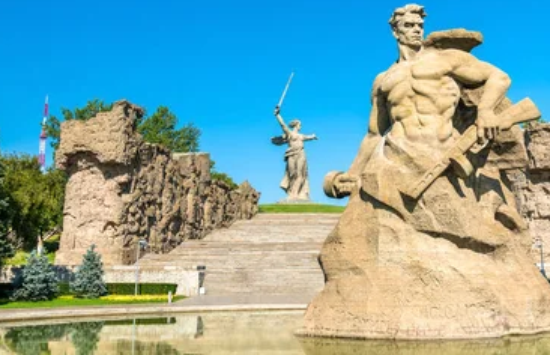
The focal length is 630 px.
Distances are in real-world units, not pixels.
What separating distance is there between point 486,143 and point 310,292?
16.1 meters

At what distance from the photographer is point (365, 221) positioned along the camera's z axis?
11450 millimetres

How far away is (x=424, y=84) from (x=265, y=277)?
1788cm

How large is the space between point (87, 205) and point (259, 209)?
21673 mm

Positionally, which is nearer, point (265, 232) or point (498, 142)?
point (498, 142)

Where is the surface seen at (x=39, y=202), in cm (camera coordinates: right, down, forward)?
(-1479, 153, 4177)

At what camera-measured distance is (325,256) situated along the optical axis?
11918 millimetres

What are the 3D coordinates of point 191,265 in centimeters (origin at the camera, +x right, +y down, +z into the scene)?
(-359, 382, 2826)

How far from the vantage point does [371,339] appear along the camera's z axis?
1079cm

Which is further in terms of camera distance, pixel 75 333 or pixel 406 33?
pixel 75 333

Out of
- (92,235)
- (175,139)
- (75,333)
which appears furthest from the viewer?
(175,139)

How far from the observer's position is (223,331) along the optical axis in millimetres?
14346

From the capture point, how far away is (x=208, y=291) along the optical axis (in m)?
26.9

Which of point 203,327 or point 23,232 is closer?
point 203,327

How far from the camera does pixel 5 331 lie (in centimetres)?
1580

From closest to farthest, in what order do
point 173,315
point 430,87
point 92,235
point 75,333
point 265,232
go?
point 430,87 → point 75,333 → point 173,315 → point 92,235 → point 265,232

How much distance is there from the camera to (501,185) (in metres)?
12.6

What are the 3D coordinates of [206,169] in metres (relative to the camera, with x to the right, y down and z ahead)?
(-4.21, -0.53, 40.04)

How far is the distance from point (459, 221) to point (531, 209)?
2619 cm

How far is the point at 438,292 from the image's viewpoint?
10.9m

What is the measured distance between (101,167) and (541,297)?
22.4 m

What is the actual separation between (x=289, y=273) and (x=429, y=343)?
58.5ft

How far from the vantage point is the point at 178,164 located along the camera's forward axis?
3679 cm
